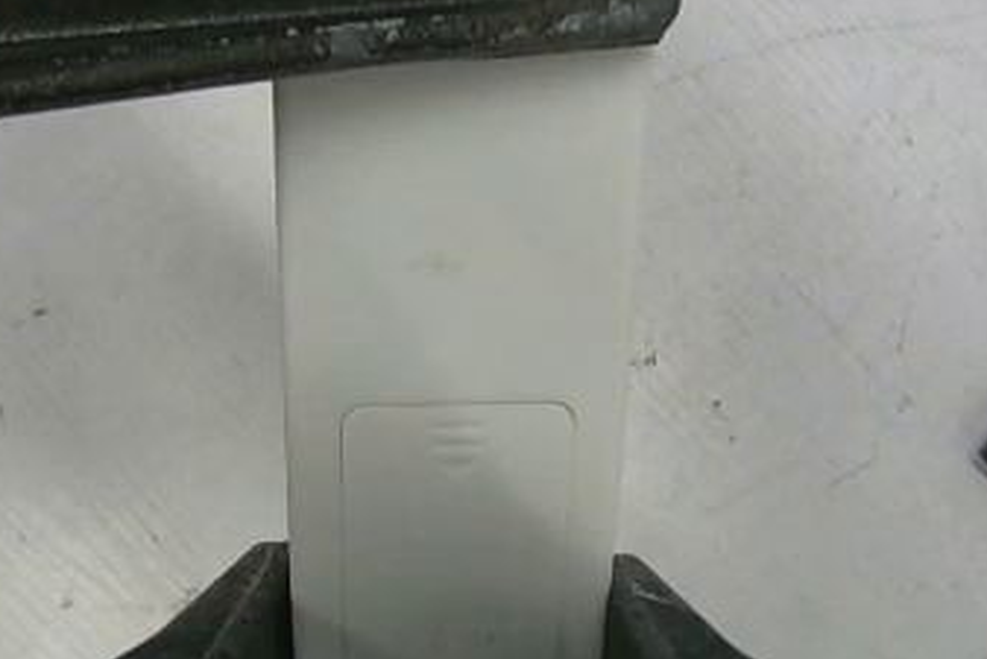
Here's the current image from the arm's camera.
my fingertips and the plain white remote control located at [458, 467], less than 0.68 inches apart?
no
